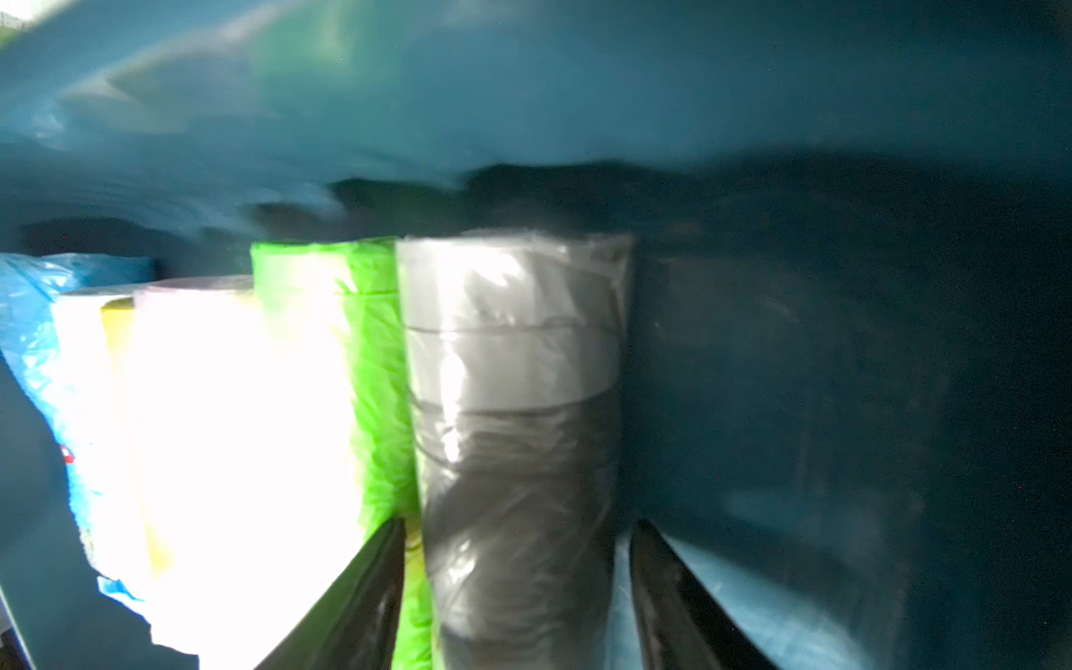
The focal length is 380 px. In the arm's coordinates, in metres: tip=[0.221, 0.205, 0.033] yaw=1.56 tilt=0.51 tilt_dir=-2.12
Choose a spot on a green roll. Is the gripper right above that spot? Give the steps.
Green roll: at (325, 287)
Going straight down, the gripper lands at: (522, 543)
Gap right in the image ≈ -0.034 m
Gap up in the image ≈ 0.061 m
Image right, in the arm's axes = (cos(yaw), sin(yaw)) = (cos(1.56), sin(1.56)) = (0.011, 1.000)
Image up, in the arm's axes = (-sin(yaw), cos(yaw)) = (-1.000, 0.011)
Move = gap right × image right + gap up × image up = -0.034 × (0.011, 1.000) + 0.061 × (-1.000, 0.011) = (-0.061, -0.033) m
New position = tip + move = (0.221, 0.205) + (-0.061, -0.033) = (0.160, 0.172) m
Distance to move = √((-0.061)² + (-0.033)²) = 0.069 m
Lined up (within 0.02 m)? 0.069 ≥ 0.02, so no
